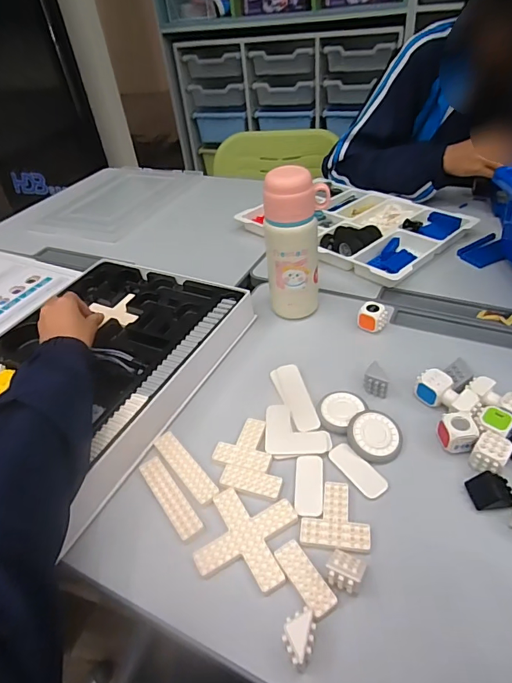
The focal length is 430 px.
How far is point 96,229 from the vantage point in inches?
38.44

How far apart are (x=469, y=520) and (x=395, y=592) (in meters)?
0.10

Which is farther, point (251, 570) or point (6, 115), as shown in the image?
point (6, 115)

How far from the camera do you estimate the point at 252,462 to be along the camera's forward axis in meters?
0.47

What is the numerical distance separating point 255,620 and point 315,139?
1189 mm

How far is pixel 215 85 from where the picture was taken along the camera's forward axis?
2248mm

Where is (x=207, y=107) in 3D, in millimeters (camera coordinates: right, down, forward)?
(-262, -1265, 2338)

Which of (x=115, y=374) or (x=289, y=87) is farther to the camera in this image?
(x=289, y=87)

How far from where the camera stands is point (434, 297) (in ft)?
2.23

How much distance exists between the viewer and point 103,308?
0.66 m

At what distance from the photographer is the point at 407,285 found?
701 millimetres

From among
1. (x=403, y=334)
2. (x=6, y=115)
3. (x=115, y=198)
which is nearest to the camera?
(x=403, y=334)

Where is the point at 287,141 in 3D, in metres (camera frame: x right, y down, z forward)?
(0.090, -0.581, 1.258)

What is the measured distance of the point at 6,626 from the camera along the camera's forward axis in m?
0.26

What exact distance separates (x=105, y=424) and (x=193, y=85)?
2.30 meters

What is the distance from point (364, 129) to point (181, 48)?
5.779ft

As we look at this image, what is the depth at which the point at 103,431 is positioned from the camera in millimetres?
470

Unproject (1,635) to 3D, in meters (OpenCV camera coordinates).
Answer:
(-0.150, 0.173, 0.254)

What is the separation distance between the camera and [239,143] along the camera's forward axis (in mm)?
1297

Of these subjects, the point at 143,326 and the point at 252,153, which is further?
the point at 252,153

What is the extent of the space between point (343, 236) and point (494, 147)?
0.33 metres

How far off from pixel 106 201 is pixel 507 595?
1.08 meters

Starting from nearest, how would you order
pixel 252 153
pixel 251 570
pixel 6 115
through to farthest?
pixel 251 570
pixel 252 153
pixel 6 115
